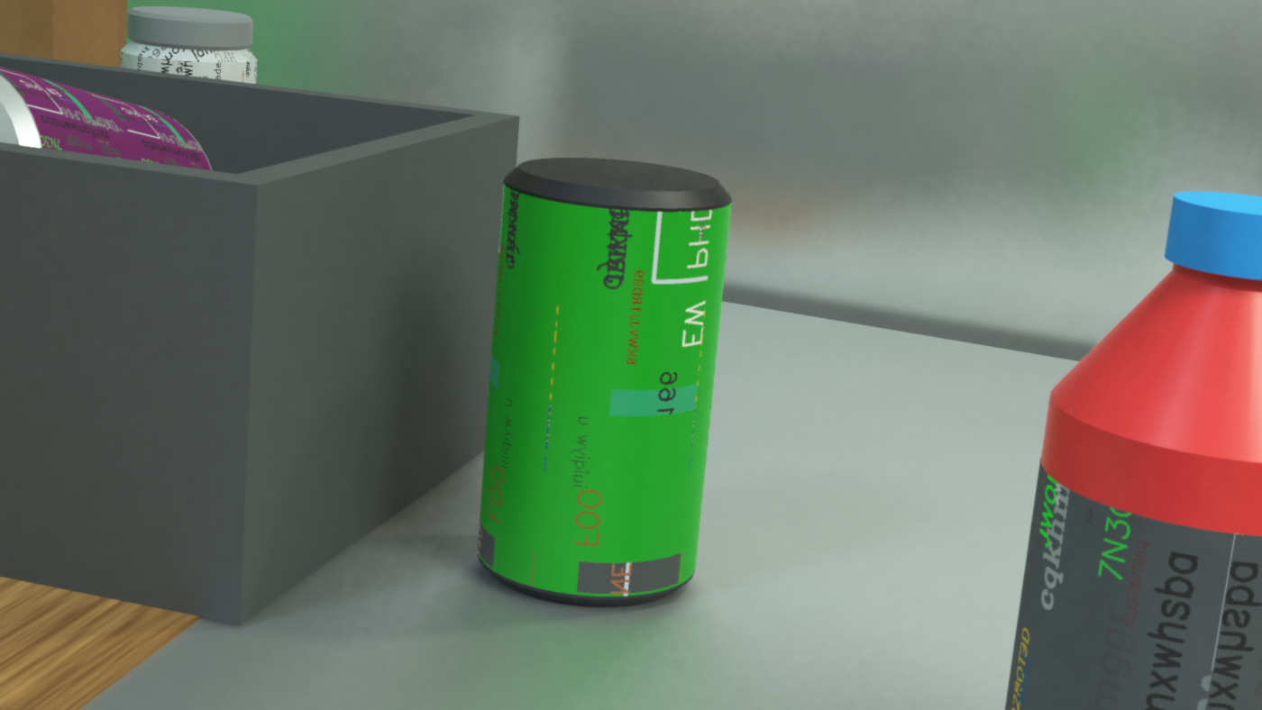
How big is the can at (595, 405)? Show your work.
Real size ≈ 13.1 cm
Endpoints: (576, 606), (620, 160)
Apparent size = sqrt((620 - 576)^2 + (606 - 160)^2) = 448 px
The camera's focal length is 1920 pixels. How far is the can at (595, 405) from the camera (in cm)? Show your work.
Depth = focal length * real size / apparent size = 1920 * 13.1 / 448 = 56.1 cm
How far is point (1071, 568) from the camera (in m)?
0.40
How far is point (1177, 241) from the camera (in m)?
0.40
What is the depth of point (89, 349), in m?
0.51
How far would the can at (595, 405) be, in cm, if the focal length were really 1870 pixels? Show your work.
Depth = focal length * real size / apparent size = 1870 * 13.1 / 448 = 54.7 cm
